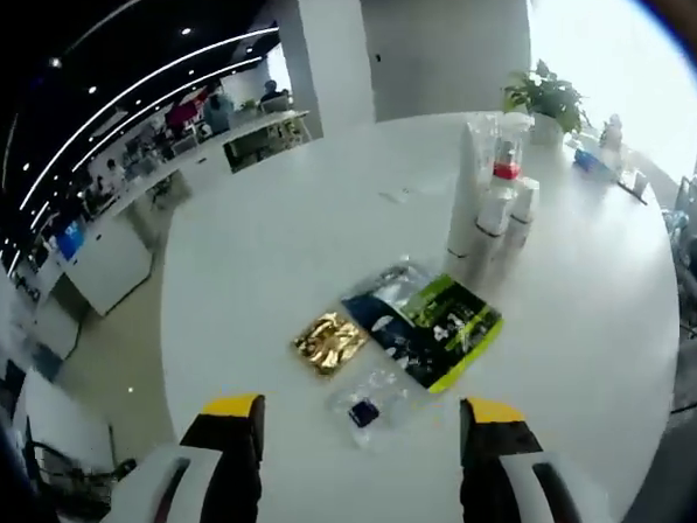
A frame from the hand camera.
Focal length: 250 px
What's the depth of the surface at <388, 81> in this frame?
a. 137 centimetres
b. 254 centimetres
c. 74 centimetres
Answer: b.
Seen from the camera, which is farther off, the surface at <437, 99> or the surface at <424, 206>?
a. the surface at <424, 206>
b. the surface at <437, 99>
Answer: b.
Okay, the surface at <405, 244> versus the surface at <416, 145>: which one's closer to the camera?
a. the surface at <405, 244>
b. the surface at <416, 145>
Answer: a.
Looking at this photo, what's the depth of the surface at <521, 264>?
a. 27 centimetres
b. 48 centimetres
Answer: a.
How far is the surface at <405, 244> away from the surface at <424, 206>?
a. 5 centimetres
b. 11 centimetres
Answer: b.
